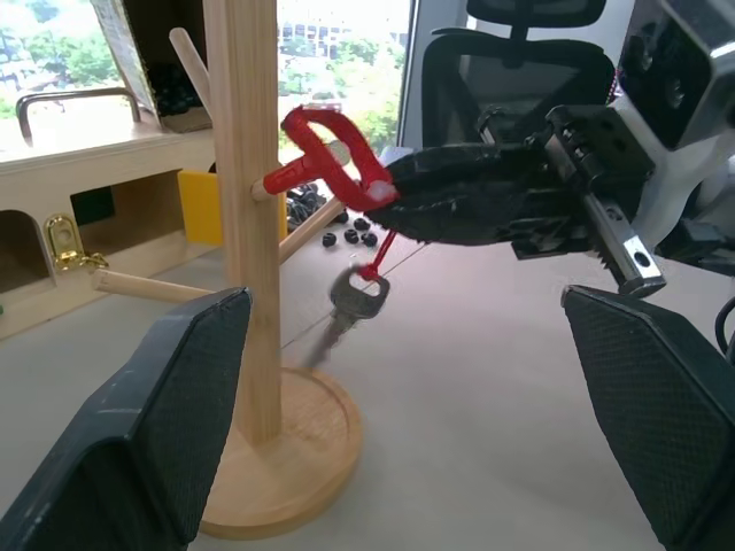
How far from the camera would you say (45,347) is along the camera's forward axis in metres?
0.344

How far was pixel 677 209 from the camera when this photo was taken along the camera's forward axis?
0.192 metres

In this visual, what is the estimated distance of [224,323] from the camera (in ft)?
0.285

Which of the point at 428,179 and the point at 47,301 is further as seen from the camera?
the point at 47,301

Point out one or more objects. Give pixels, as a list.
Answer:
- silver key (348,299)

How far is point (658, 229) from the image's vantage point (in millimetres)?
198

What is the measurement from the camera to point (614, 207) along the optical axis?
0.575 feet

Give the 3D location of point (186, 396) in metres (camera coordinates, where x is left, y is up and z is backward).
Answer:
(0.028, -0.018, -0.068)

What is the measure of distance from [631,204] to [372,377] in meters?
0.221

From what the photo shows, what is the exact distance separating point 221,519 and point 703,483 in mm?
228

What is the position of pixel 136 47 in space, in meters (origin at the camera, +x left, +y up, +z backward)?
(0.183, 0.182, -0.351)

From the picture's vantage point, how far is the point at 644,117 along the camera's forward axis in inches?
6.87

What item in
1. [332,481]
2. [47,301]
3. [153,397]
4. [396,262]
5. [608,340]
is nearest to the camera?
[153,397]

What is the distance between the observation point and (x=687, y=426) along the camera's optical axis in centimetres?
6.3

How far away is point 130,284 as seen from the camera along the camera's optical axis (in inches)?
7.71

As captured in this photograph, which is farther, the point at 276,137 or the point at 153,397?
the point at 276,137

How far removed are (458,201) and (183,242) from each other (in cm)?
36.0

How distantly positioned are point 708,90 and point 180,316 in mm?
162
